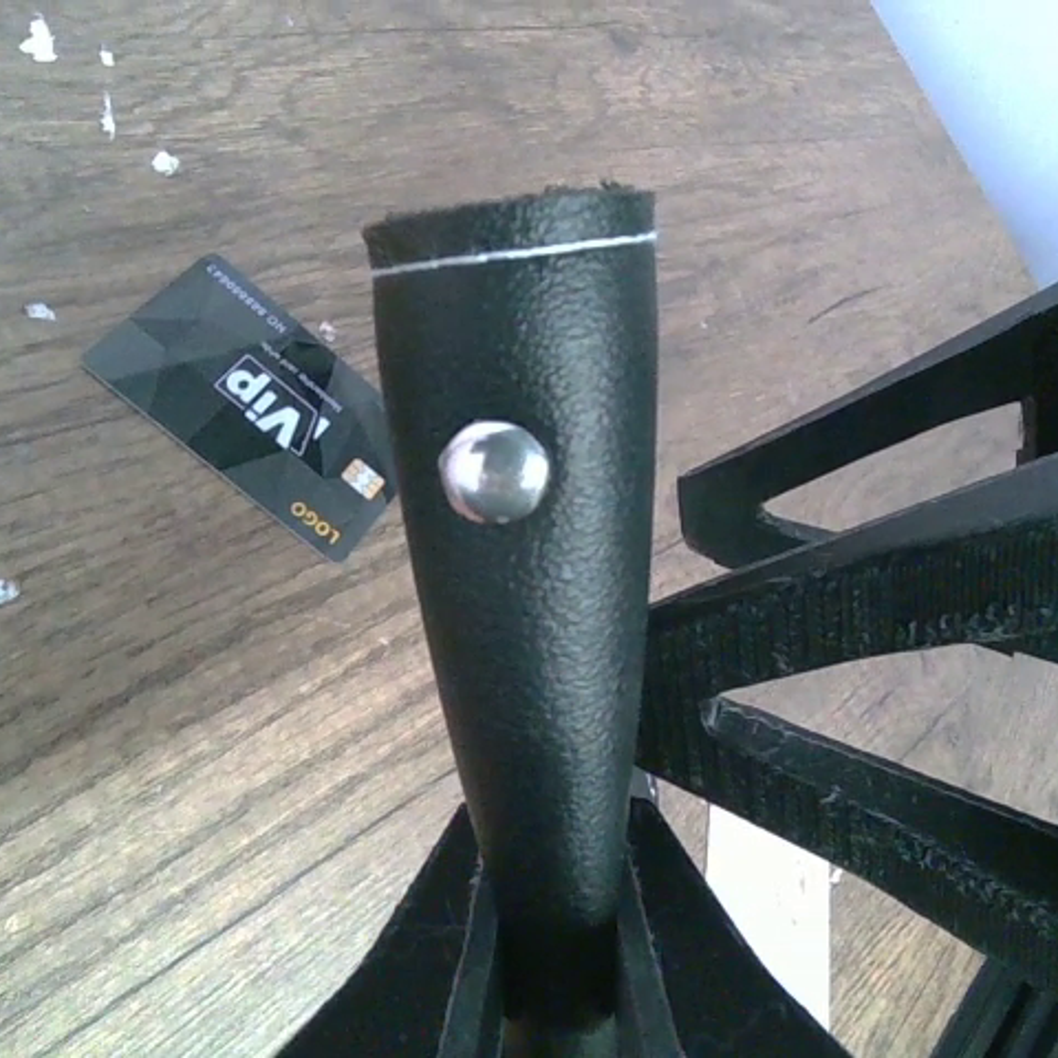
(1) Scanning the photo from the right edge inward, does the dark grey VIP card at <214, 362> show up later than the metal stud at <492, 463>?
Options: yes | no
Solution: yes
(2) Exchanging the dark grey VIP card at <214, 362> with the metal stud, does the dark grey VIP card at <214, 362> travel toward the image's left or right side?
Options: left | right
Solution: right
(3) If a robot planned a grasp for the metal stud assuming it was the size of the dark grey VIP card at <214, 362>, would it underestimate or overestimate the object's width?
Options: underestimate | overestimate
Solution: overestimate
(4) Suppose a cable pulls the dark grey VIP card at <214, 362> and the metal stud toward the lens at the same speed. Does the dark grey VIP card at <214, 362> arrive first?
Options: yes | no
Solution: no
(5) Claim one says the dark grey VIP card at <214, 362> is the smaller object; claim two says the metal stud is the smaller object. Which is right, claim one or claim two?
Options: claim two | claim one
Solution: claim two
